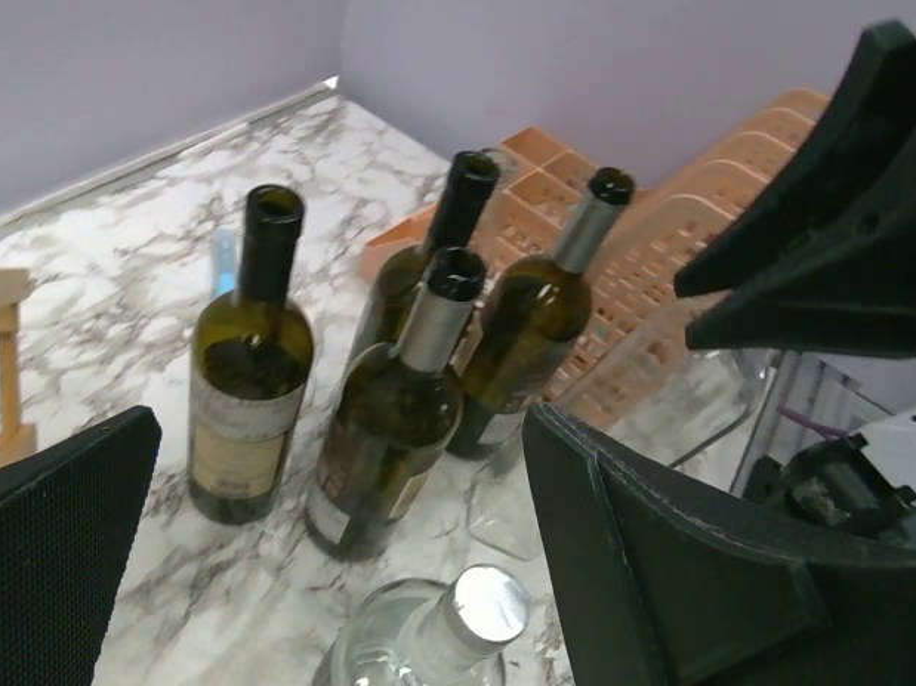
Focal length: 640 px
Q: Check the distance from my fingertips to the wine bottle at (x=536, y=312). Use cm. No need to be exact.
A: 33 cm.
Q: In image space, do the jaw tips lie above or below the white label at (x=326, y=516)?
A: In the image, the jaw tips are above the white label at (x=326, y=516).
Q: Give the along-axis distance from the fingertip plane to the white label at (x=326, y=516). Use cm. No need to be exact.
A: Something like 12 cm.
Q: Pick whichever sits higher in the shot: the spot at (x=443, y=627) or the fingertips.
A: The fingertips are higher in the shot.
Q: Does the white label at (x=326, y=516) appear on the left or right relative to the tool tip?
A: Left, as far as I can tell.
